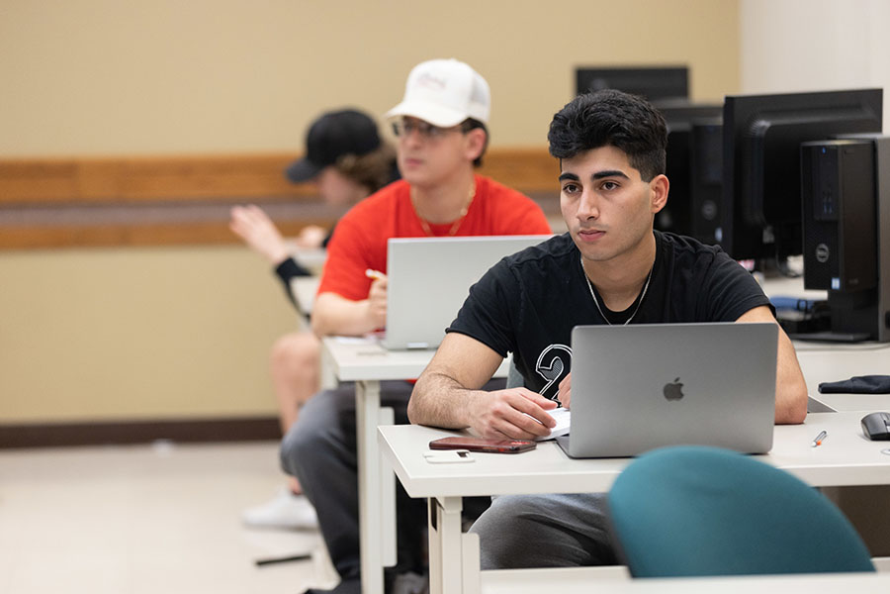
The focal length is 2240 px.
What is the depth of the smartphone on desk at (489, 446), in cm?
339.9
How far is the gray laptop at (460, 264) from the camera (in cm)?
502.8
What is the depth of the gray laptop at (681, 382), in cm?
313.8
